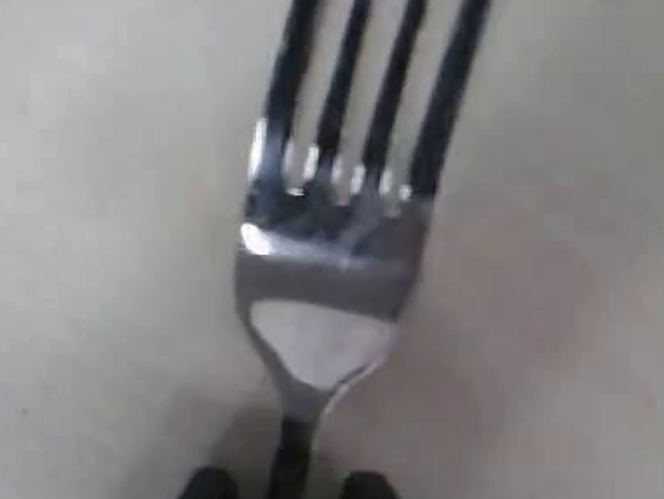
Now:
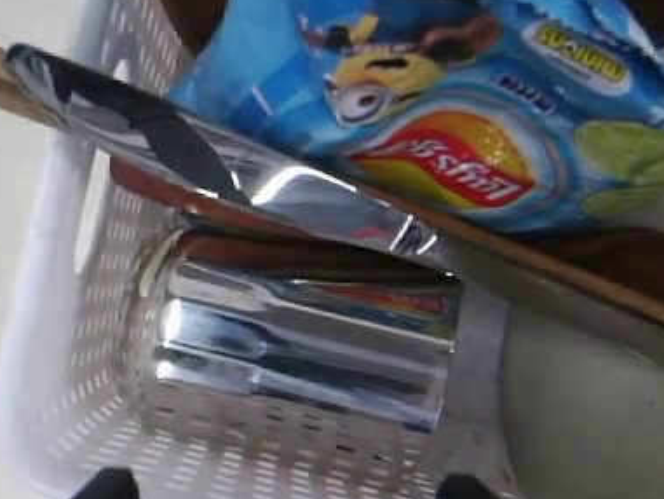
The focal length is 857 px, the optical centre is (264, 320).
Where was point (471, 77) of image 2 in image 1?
out of view
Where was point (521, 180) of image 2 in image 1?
out of view
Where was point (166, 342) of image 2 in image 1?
out of view
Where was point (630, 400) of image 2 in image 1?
out of view
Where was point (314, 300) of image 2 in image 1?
out of view
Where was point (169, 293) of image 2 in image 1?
out of view
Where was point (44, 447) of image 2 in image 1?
out of view
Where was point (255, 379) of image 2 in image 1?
out of view
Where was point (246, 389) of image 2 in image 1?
out of view
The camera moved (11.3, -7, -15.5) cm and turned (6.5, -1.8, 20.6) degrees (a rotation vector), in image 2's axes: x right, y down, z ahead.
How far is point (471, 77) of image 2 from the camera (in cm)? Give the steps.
Same point in image 1: out of view, so can't triangulate
Depth ≈ 17.0 cm
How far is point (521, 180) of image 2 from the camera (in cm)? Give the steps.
Same point in image 1: out of view, so can't triangulate
Depth ≈ 19.9 cm
